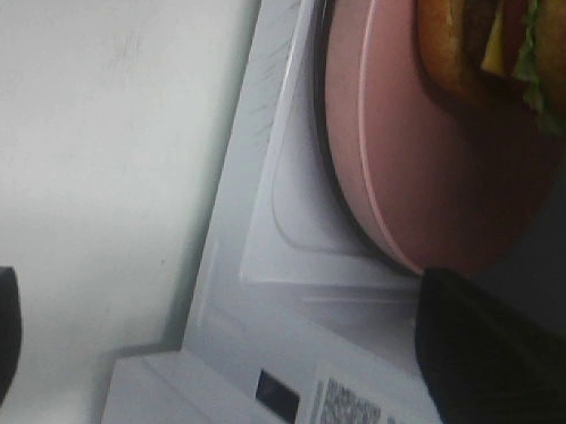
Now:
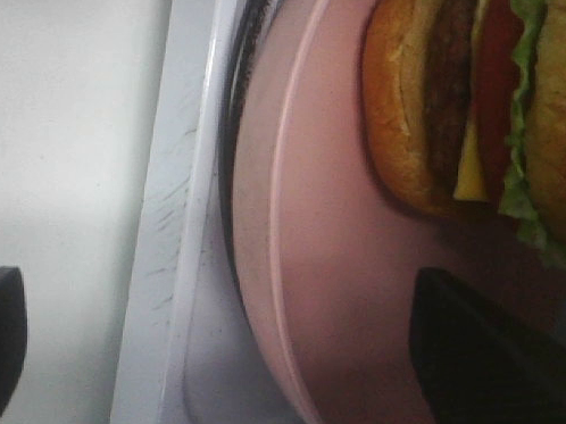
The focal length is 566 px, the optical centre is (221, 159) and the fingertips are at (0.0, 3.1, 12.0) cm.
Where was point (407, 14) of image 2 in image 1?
out of view
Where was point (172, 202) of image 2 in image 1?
[275, 58]
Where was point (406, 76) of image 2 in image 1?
out of view
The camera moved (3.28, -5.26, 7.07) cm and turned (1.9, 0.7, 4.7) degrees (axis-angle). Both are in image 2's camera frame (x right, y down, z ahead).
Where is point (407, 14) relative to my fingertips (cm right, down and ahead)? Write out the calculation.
Match in image 1: out of view, so can't triangulate
Depth by eye ~ 19.3 cm
Right of the camera = (x - centre x) * depth / focal length = (407 - 221) * 19.3 / 566 = 6.3 cm
Down from the camera = (y - centre y) * depth / focal length = (14 - 159) * 19.3 / 566 = -4.9 cm
Offset = (right, down, depth) - fingertips = (6.3, -4.9, 19.3) - (0.0, 3.1, 12.0) = (6.3, -8.0, 7.3) cm
Would the fingertips close on that exact spot? no
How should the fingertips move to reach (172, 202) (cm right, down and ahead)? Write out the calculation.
Match in image 1: (275, 58)
Lens distortion: small
With the camera's turn undone = (275, 58) rotated by (-1.9, -0.7, -4.7) degrees = (260, 74)
Shift in y = 74 - 202 = -128 px
Pixels from centre = 74 - 159 = -85 px
Depth = (focal length * move down - pixels from centre * move ahead) / shift = (566 * (-5.26) - (-85) * 7.07) / (-128) = (-2977.16 - (-600.95)) / (-128) = -2376.21 / (-128) = 18.6 cm
Right of the camera = (x - centre x) * depth / focal length = (172 - 221) * 18.6 / 566 = -1.6 cm
Down from the camera = (y - centre y) * depth / focal length = (202 - 159) * 18.6 / 566 = 1.4 cm
Offset = (right, down, depth) - fingertips = (-1.6, 1.4, 18.6) - (0.0, 3.1, 12.0) = (-1.6, -1.7, 6.6) cm
Would the fingertips close on that exact spot? no
